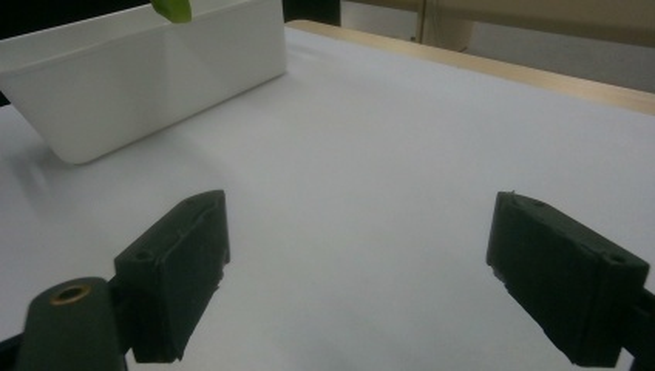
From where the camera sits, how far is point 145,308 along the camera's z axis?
6.4 centimetres

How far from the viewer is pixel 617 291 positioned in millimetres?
63

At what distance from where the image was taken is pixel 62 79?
0.264 metres

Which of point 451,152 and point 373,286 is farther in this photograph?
point 451,152

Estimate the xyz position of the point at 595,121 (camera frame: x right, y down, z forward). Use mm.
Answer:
(241, -58, 297)

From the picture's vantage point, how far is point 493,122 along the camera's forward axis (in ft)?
1.018

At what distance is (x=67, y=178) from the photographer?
0.967ft

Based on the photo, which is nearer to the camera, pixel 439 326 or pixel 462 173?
pixel 439 326

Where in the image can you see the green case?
(173, 8)

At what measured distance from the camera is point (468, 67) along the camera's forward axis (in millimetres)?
445

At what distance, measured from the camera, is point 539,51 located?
6.539ft

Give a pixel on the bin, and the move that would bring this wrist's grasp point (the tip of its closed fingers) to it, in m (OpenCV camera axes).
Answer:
[145, 76], offset (-0.174, -0.109, 0.193)

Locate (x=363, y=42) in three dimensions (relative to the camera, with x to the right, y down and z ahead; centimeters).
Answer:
(6.0, -22.8, 52.9)

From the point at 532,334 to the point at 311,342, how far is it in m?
0.112

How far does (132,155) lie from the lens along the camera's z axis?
31.5 cm

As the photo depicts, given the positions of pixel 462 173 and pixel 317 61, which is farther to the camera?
pixel 317 61

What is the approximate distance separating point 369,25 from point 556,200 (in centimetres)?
258.2

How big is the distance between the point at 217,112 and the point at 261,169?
12.1cm

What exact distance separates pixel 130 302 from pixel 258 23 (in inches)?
13.97
